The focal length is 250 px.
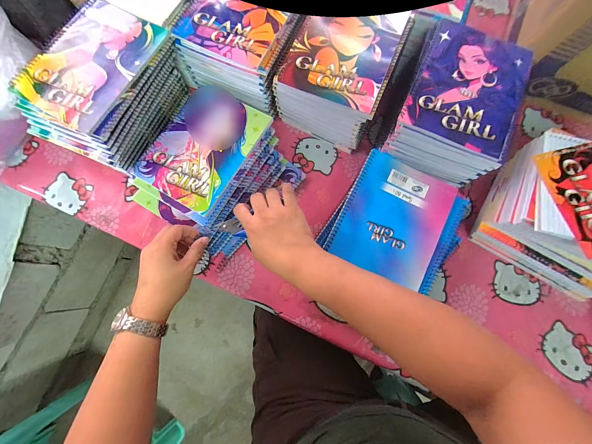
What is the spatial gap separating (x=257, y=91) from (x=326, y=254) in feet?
0.98

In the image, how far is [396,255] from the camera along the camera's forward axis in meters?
0.38

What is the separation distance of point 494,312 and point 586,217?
0.619 feet

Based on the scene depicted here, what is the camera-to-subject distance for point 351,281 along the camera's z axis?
0.28 meters

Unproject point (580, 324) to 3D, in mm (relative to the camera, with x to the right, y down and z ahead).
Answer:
(461, 166, 408)

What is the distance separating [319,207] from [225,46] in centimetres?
29.1

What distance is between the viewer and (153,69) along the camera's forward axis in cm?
38.6

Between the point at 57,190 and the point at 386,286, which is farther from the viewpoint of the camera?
the point at 57,190

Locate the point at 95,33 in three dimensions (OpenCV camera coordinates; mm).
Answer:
(-306, -288, 386)

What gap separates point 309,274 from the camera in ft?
0.95

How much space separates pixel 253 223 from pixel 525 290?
0.46 metres

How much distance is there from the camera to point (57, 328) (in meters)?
0.85

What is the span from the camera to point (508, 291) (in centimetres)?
42.3

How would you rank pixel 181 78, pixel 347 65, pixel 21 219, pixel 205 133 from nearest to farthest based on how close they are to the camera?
pixel 347 65
pixel 205 133
pixel 181 78
pixel 21 219

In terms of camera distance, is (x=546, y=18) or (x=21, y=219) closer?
(x=546, y=18)

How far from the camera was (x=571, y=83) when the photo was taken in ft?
1.42

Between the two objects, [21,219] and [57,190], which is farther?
[21,219]

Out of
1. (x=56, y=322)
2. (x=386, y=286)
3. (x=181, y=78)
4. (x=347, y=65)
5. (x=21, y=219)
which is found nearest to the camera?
(x=386, y=286)

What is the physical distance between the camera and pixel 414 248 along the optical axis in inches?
14.70

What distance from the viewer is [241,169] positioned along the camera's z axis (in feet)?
1.34

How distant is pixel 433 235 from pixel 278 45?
1.237 ft

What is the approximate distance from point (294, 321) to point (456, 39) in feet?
1.66

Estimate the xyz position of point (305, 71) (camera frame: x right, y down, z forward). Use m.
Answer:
(0.014, -0.226, 0.378)
